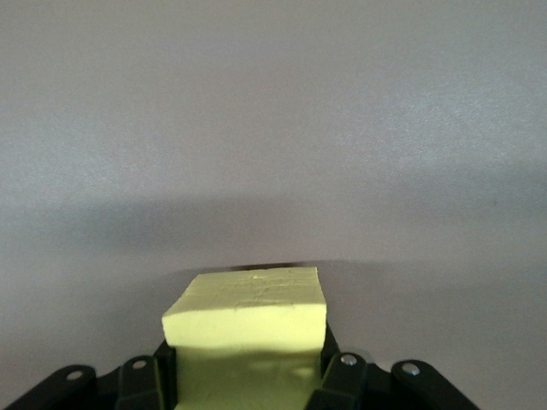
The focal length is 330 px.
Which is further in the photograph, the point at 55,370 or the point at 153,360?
the point at 55,370

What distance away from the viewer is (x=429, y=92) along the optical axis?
0.184 meters

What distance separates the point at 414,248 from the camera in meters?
0.193

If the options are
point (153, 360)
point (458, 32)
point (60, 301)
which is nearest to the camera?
point (153, 360)

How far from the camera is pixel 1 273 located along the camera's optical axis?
0.210 m

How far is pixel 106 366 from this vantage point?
0.693ft

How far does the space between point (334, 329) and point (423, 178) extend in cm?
10.4

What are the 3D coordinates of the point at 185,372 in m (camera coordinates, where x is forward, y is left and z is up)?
(0.121, 0.033, -0.061)

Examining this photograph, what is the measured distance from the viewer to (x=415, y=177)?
189 millimetres

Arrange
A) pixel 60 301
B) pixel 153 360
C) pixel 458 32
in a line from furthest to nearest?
pixel 60 301, pixel 458 32, pixel 153 360

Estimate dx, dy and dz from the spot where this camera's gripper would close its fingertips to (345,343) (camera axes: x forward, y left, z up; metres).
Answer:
(0.037, -0.054, -0.024)

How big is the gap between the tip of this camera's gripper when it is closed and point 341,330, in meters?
0.065

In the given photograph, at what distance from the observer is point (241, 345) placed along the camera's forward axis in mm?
118

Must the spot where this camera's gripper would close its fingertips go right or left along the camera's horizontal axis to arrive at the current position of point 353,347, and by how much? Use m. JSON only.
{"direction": "right", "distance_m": 0.058}

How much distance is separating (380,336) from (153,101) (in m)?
0.196

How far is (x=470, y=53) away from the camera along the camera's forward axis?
18.1 centimetres

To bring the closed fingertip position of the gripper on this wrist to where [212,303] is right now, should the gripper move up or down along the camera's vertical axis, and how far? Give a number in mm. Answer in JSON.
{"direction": "up", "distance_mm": 22}

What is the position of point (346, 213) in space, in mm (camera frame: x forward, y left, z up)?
(194, -42, -4)

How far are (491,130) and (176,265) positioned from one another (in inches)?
7.86

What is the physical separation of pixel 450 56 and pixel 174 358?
204 mm

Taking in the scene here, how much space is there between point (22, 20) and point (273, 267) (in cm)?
20.8

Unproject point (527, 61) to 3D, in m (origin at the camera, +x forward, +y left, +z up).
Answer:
(0.180, -0.138, 0.079)

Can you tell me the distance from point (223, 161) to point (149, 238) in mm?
66

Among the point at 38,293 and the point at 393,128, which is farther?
the point at 38,293

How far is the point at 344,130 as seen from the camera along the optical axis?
0.189m

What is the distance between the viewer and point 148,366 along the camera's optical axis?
11.1cm
